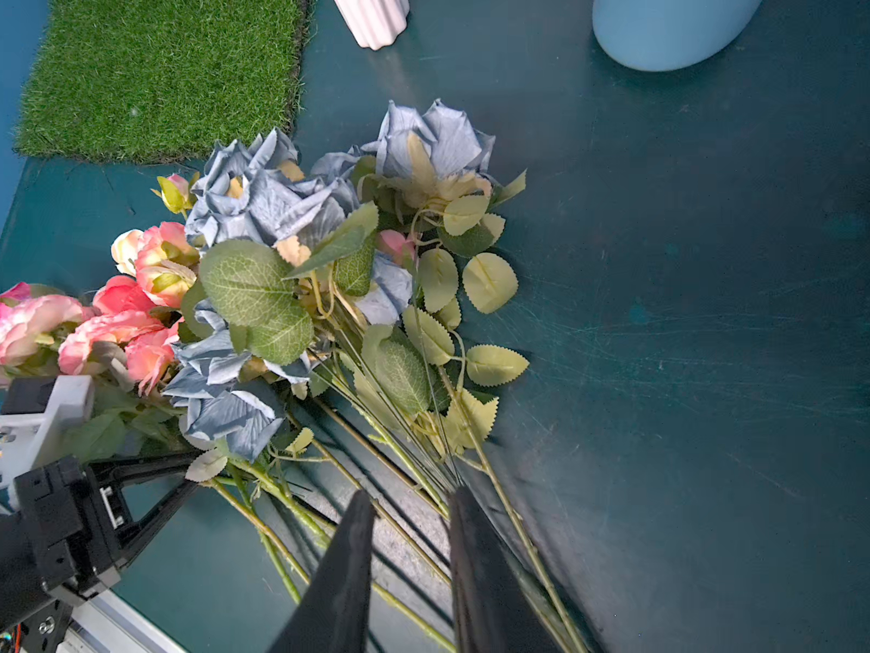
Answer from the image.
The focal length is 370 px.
How much should the hand move in the plane normal to the approach direction to point right at the vase located at (655, 35)? Measure in mm. No need to be exact.
159 right, then 129 up
The vase located at (655, 35): how far in front of the fingers, along the direction the hand points? Measure in mm. No need to be exact. Just the number.
219
